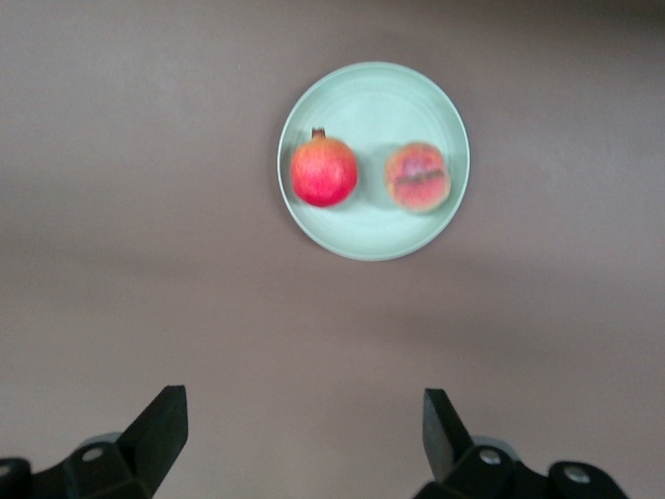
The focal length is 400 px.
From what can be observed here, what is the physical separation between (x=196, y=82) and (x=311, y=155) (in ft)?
0.582

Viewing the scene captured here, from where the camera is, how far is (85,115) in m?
0.480

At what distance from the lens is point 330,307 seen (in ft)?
1.738

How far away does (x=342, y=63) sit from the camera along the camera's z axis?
0.470m

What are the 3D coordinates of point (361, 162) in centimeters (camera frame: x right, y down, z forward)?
(3.2, -10.8, 49.2)

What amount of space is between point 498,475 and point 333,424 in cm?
50.5

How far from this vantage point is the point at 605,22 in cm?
46.0

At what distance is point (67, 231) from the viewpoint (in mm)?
509

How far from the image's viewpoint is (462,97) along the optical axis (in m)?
0.477

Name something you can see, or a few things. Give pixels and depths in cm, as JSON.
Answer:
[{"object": "green plate", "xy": [373, 105], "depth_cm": 47.7}]

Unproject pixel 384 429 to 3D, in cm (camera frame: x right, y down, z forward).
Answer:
(7.0, 25.2, 56.5)

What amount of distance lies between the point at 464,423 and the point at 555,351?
0.521 ft

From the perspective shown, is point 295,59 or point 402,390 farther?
point 402,390

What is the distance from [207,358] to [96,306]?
0.161 m

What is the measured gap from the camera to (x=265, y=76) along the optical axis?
47.2 cm

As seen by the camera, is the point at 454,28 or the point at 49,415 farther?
the point at 49,415

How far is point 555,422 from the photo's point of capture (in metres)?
0.563
